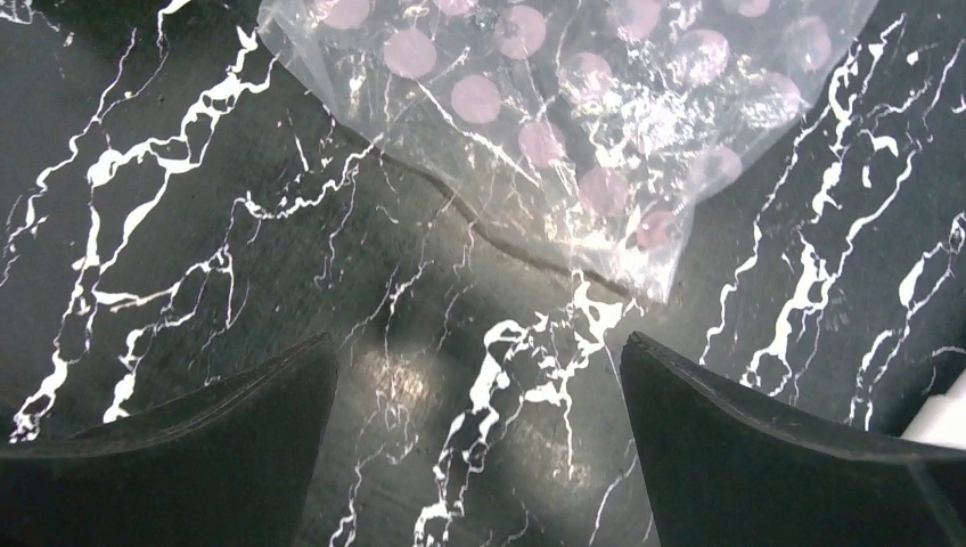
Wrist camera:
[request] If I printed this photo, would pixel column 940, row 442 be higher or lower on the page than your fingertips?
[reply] In the photo, pixel column 940, row 442 appears lower than the fingertips.
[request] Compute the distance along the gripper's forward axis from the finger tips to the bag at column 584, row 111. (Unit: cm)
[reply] The bag at column 584, row 111: 14.9 cm.
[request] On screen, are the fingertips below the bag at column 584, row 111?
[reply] Yes.
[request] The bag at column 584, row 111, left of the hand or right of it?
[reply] Right!
